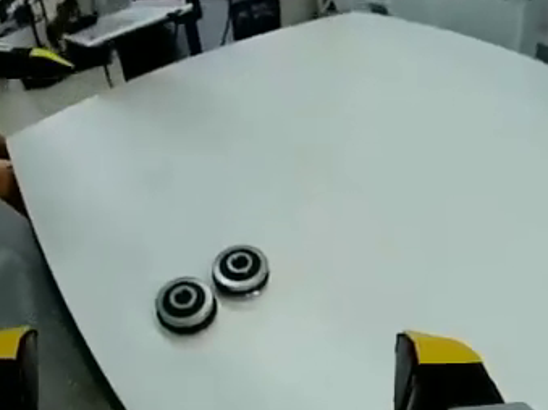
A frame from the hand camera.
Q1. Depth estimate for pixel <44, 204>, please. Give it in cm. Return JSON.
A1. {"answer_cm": 33.7}

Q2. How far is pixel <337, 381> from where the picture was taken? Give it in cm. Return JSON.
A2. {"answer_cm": 20.2}

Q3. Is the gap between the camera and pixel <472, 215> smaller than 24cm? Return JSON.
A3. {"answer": false}

